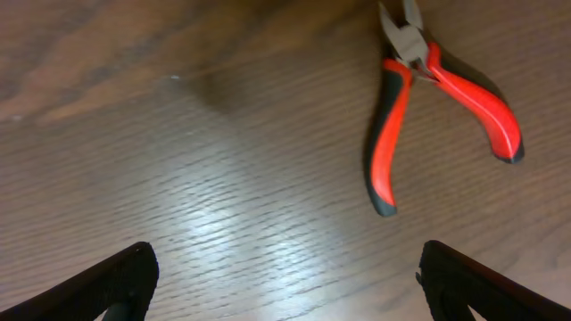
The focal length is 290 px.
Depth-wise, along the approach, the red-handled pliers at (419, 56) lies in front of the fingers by 6.9 centimeters.
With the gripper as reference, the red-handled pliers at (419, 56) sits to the right.
